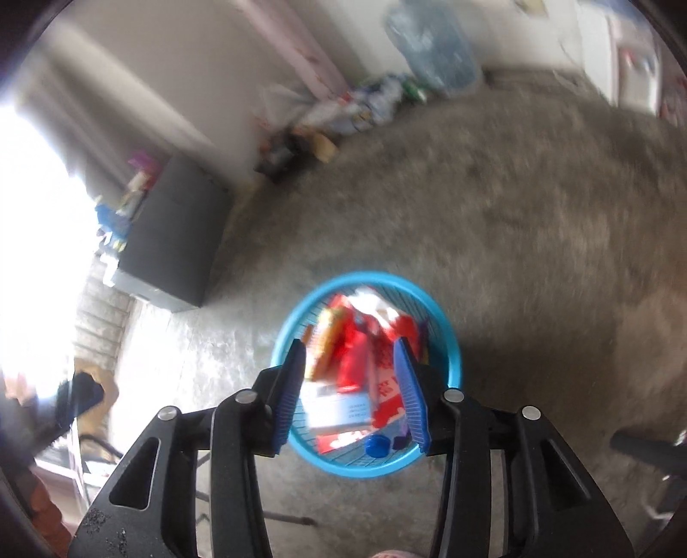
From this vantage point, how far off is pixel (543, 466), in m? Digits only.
0.041
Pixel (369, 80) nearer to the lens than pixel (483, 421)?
no
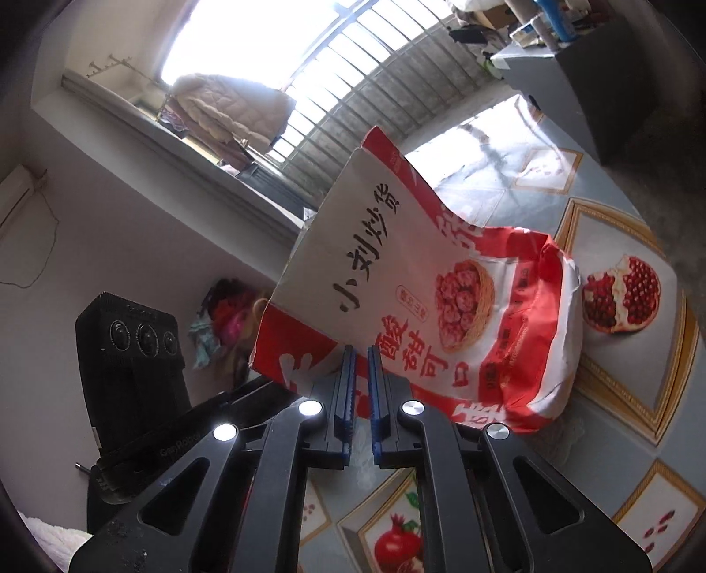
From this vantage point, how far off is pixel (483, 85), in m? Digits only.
1.474
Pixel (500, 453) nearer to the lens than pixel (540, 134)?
yes
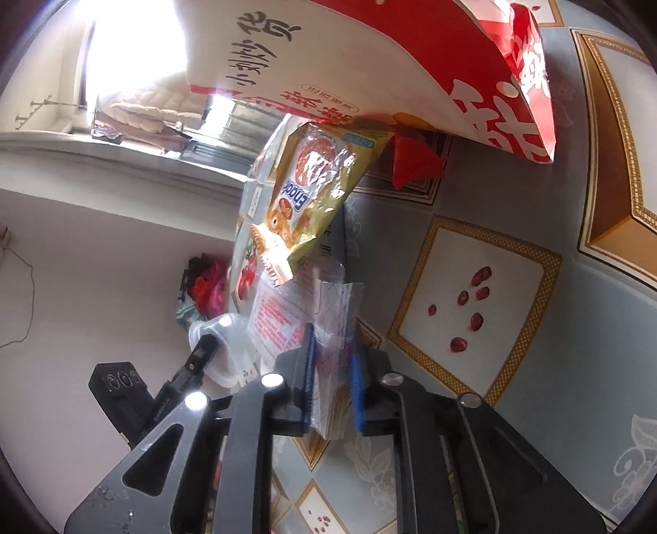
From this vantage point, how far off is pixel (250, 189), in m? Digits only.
0.514
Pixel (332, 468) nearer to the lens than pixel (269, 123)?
yes
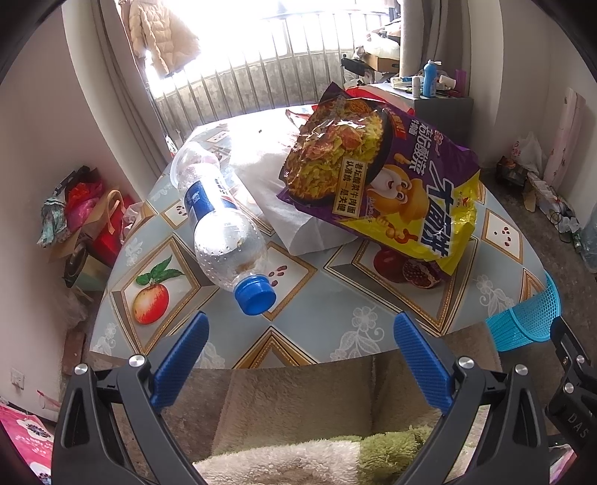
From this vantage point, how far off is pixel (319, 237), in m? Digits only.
0.249
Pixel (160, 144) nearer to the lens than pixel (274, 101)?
yes
